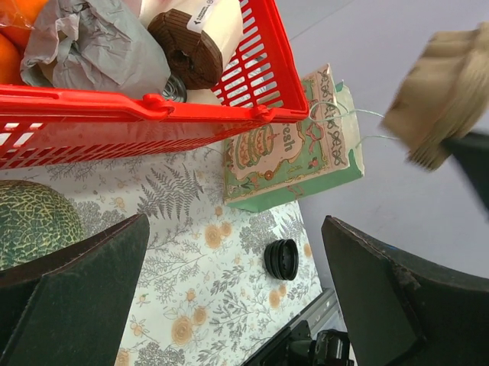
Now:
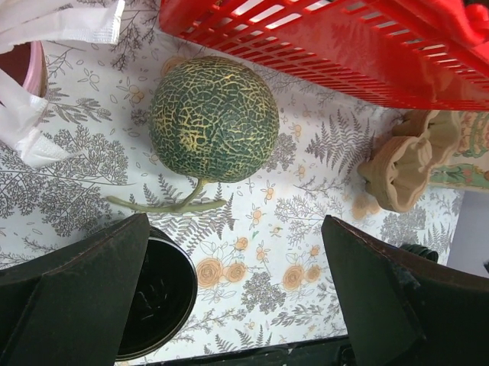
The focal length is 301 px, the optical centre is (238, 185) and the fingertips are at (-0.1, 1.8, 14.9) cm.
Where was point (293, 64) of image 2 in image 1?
[76, 155]
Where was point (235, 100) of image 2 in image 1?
[10, 219]
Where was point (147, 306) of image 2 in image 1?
out of view
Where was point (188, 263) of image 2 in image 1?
out of view
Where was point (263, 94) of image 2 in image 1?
[43, 200]
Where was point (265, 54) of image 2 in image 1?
[42, 158]
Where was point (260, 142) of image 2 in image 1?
[57, 241]
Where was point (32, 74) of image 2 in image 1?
out of view
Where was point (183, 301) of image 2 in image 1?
out of view
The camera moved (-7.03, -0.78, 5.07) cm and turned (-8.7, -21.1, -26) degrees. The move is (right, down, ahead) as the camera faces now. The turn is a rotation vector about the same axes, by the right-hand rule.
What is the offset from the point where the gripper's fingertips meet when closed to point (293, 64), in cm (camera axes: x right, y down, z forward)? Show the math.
Match in image 1: (76, 155)
Lens distortion: small
Without the rotation = (76, 155) rotated by (8.7, 21.1, 26) degrees = (230, 74)
Parallax in x = 230 - 293 = -63 px
Pixels from centre = 230 - 238 = -8 px
Depth = (focal length * move right - pixels from centre * move ahead) / parallax = (301 * (-7.03) - (-8) * 5.07) / (-63) = (-2116.03 - (-40.56)) / (-63) = -2075.47 / (-63) = 32.9 cm
Right of the camera = (x - centre x) * depth / focal length = (293 - 238) * 32.9 / 301 = 6.0 cm
Down from the camera = (y - centre y) * depth / focal length = (64 - 185) * 32.9 / 301 = -13.2 cm
From the fingertips = (right, down, depth) - fingertips = (6.0, -13.2, 32.9) - (-0.1, 1.8, 14.9) = (6.1, -15.0, 18.0) cm
Is that point where the fingertips would close? no
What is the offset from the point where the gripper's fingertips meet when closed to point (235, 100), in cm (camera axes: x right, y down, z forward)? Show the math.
Match in image 1: (10, 219)
Lens distortion: small
Without the rotation = (10, 219) rotated by (8.7, 21.1, 26) degrees = (162, 108)
Parallax in x = 162 - 235 = -73 px
Pixels from centre = 162 - 238 = -76 px
Depth = (focal length * move right - pixels from centre * move ahead) / parallax = (301 * (-7.03) - (-76) * 5.07) / (-73) = (-2116.03 - (-385.32)) / (-73) = -1730.71 / (-73) = 23.7 cm
Right of the camera = (x - centre x) * depth / focal length = (235 - 238) * 23.7 / 301 = -0.2 cm
Down from the camera = (y - centre y) * depth / focal length = (100 - 185) * 23.7 / 301 = -6.7 cm
From the fingertips = (right, down, depth) - fingertips = (-0.2, -6.7, 23.7) - (-0.1, 1.8, 14.9) = (-0.1, -8.5, 8.8) cm
Is that point where the fingertips would close? no
